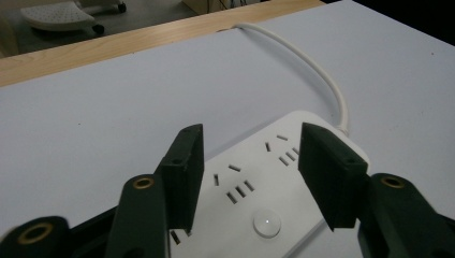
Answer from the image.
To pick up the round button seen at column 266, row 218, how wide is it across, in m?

Roughly 0.014 meters.

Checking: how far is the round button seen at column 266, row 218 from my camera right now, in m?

Estimated at 0.122 meters.

